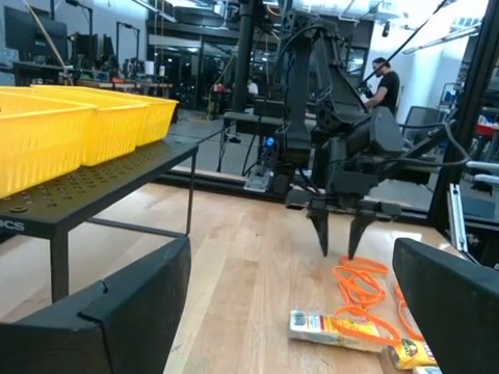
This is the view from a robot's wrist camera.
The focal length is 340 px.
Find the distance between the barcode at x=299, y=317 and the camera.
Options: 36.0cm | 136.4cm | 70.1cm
36.0cm
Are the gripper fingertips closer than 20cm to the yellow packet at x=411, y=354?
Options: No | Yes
No
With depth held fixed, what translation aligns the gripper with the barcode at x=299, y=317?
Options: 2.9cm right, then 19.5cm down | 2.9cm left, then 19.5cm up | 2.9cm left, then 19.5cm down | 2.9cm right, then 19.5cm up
2.9cm right, then 19.5cm down
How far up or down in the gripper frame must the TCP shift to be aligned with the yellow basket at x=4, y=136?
1.8cm up
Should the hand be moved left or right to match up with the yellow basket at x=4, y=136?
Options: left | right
left
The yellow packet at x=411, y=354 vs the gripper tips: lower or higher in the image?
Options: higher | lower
lower
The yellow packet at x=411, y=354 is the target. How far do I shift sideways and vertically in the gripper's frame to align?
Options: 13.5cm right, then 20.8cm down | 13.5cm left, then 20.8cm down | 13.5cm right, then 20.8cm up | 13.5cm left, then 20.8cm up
13.5cm right, then 20.8cm down
